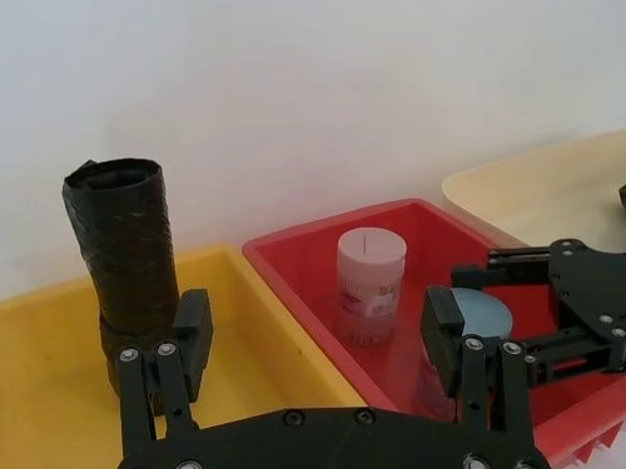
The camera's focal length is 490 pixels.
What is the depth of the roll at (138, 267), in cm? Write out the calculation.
True size ≈ 4.4 cm
Endpoints: (92, 280), (172, 259)
Size in the image = √((172 − 92)² + (280 − 259)²) = 83 px
Depth = focal length × true size ÷ size in the image = 490 × 4.4 ÷ 83 = 26.0 cm
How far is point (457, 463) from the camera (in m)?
0.107
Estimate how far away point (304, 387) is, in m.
0.303
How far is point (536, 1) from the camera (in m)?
0.487
